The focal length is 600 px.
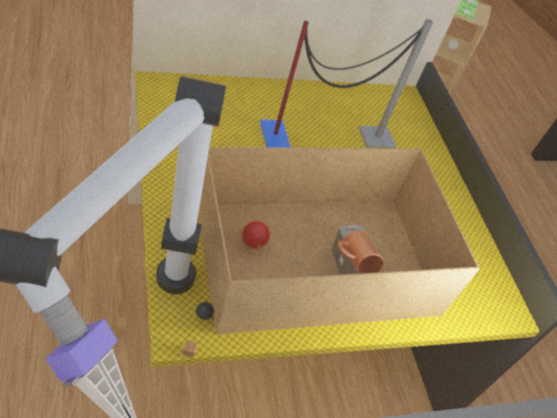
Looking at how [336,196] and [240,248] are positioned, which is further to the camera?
[336,196]

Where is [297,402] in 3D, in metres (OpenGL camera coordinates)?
(0.064, -0.664, -2.053)

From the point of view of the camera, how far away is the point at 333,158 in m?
1.609

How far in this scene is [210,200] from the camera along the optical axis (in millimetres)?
1442

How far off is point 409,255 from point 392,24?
2.673 feet

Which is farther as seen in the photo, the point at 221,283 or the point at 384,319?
the point at 384,319

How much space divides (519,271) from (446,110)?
632mm

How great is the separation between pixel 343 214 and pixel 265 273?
0.327m

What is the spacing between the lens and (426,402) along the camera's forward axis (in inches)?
84.80

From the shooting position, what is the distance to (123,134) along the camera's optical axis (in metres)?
2.707

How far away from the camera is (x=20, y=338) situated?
6.552 ft

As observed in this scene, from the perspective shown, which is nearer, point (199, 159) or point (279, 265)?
point (199, 159)

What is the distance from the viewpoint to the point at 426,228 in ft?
5.357

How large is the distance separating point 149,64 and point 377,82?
819mm

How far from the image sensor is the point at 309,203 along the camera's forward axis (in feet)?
5.687

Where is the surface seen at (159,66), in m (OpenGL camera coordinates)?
(-0.390, 0.467, -1.964)

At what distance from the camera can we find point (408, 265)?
5.446ft
